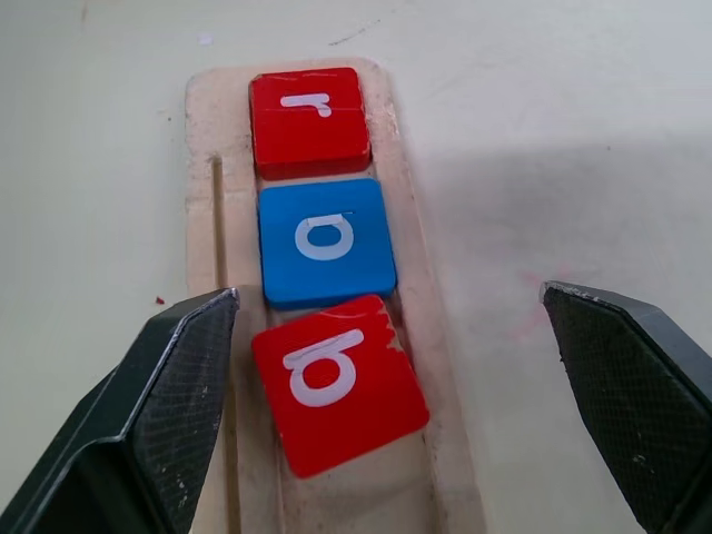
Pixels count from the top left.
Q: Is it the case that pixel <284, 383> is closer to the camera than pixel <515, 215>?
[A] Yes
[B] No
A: [A]
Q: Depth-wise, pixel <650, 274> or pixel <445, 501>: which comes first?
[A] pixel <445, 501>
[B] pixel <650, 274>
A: [A]
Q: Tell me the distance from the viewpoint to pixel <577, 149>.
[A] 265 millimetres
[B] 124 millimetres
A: [B]
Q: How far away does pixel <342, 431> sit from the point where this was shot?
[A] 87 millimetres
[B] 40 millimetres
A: [A]
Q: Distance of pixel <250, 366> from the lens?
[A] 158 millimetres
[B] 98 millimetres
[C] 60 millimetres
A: [B]
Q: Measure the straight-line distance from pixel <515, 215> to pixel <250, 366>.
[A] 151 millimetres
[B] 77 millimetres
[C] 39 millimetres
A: [B]
